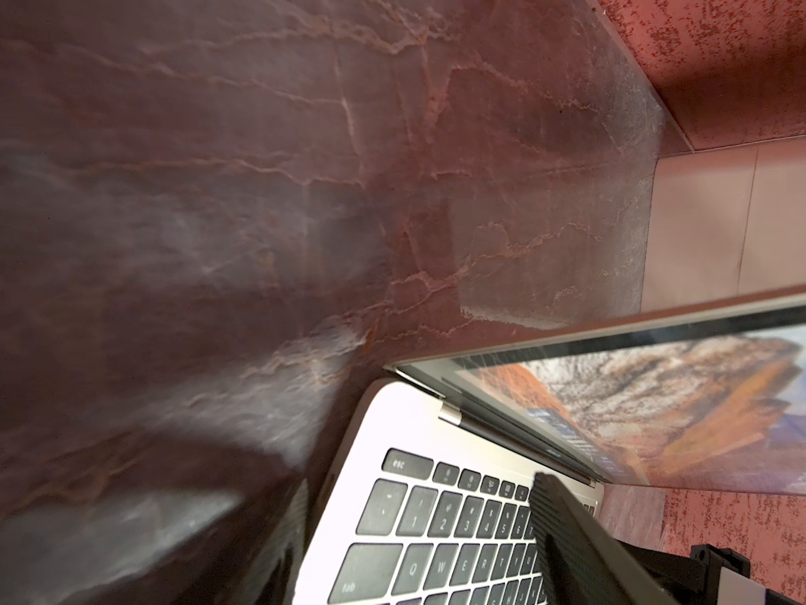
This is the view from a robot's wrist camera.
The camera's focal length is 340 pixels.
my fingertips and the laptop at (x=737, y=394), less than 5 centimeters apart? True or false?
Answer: false
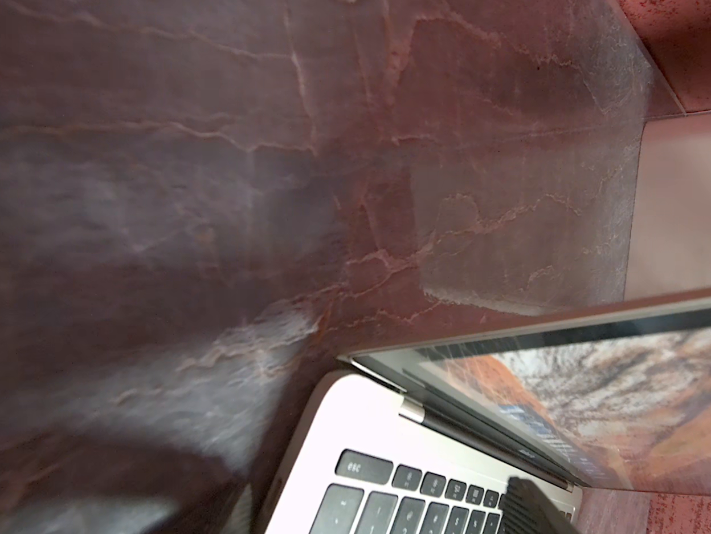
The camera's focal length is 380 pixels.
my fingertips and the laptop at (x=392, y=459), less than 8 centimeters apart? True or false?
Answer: true
